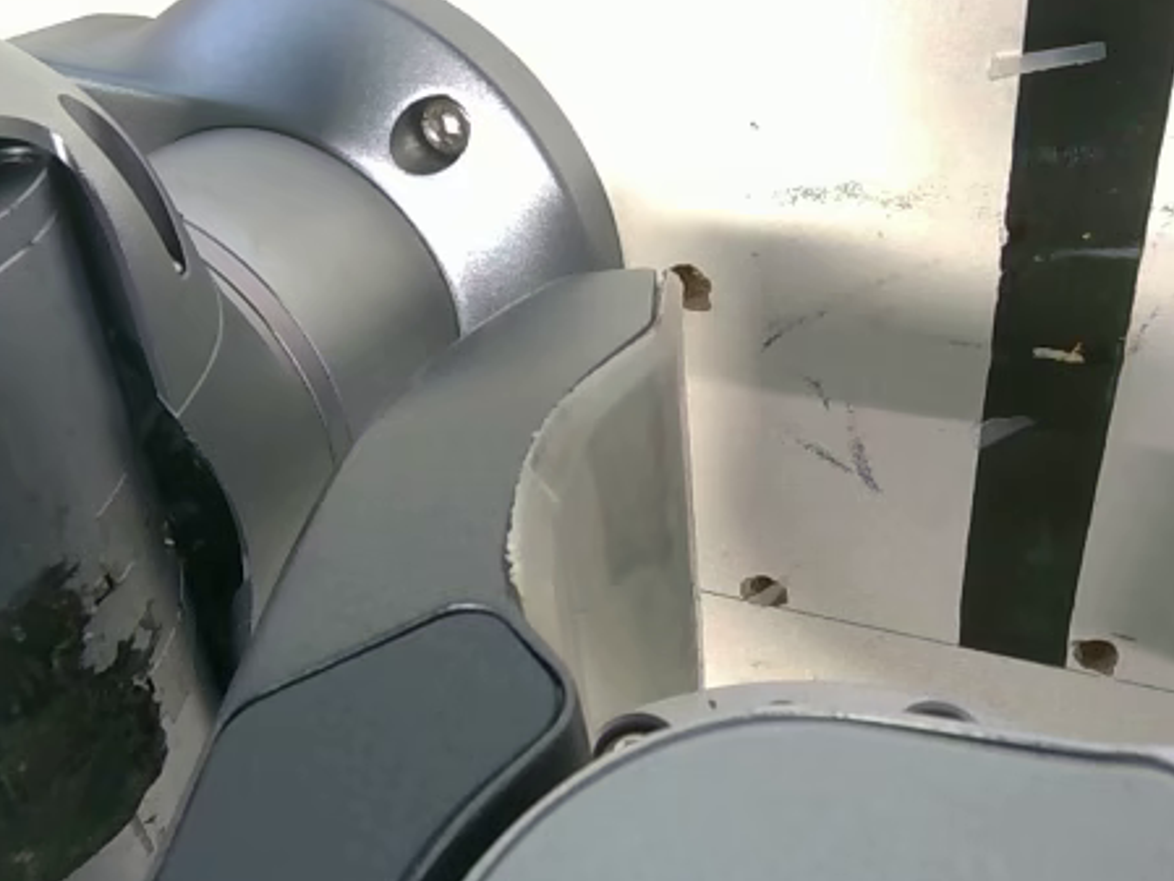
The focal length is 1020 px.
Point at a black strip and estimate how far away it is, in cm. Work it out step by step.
Pixel: (1096, 220)
Edge pixels: (1008, 192), (1149, 218)
Apparent span = sqrt((1149 - 1008)^2 + (218 - 192)^2) = 143 px
Physical span: about 2.1 cm
Distance = focal length * physical span / apparent span = 1020 * 2.1 / 143 = 15.0 cm
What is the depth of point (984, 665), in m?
0.206
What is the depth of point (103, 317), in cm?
10.7
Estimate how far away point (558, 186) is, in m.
0.172
